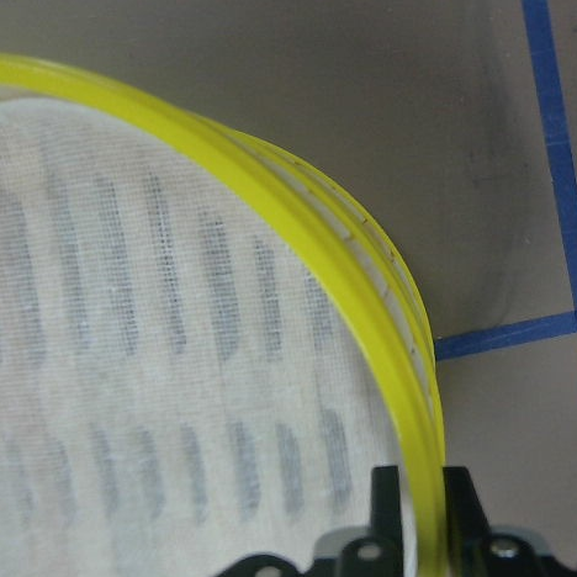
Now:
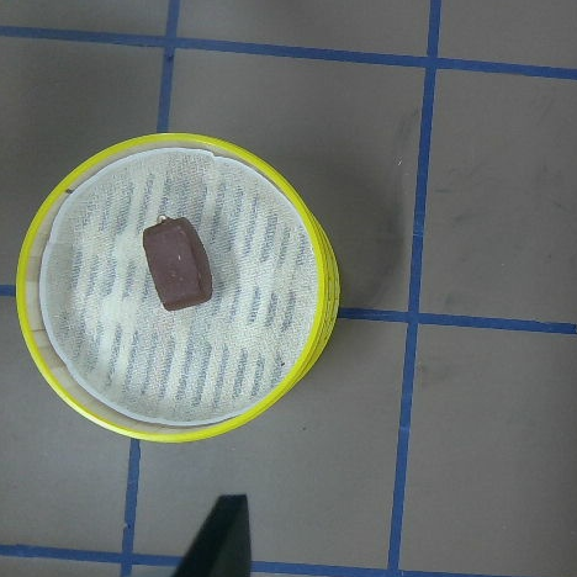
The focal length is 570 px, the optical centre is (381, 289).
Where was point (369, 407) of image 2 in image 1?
[542, 509]
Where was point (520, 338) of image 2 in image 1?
out of view
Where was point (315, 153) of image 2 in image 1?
[283, 29]
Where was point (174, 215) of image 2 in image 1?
out of view
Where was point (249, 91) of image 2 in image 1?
out of view
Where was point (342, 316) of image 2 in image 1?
[444, 355]
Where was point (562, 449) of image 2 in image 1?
out of view
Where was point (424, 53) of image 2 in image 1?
out of view
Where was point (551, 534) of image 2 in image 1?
out of view
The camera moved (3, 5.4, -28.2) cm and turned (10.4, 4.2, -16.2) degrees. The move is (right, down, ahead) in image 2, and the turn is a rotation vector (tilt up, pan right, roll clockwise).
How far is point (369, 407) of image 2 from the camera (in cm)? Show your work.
Same point in image 1: (542, 509)
Lens distortion: small
Without the rotation = (542, 509) rotated by (-10.4, -4.2, 16.2) degrees = (424, 668)
Shift in y = 668 - 407 = 261 px
Pixels from centre = 668 - 289 = 379 px
Depth = (focal length * move down - pixels from centre * move ahead) / shift = (570 * 5.4 - 379 * (-28.2)) / 261 = (3078 - (-10687.8)) / 261 = 13765.8 / 261 = 52.7 cm
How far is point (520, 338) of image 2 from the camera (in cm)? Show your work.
Same point in image 1: out of view, so can't triangulate
Estimated depth: about 53.1 cm
